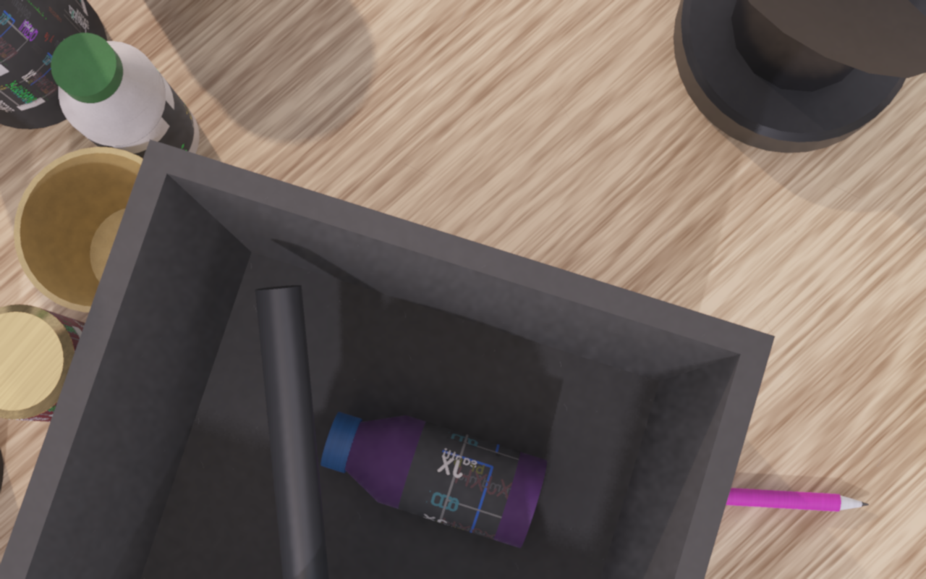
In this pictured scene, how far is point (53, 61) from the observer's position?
24.25 inches

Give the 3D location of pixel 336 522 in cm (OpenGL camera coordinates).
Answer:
(-6.9, -12.7, -73.2)

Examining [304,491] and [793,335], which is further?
[793,335]

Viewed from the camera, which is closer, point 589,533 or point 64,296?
point 64,296

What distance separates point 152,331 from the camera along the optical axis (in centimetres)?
58.9

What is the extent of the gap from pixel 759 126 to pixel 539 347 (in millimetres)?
170

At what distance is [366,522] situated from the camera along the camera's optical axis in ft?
2.403

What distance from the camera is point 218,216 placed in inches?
24.61

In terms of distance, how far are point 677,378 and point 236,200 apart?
252 millimetres

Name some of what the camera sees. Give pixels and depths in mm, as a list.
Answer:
- bottle [439,474]: 688 mm

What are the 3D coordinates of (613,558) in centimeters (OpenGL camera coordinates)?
(7.9, -14.1, -70.4)

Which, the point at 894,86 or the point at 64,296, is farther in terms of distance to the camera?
the point at 894,86

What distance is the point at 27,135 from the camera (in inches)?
29.95

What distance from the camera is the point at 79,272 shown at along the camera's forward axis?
2.384 ft

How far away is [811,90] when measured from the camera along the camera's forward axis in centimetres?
72.5

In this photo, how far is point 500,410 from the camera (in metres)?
0.740

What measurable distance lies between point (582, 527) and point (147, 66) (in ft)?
1.094

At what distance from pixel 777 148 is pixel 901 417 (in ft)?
0.540
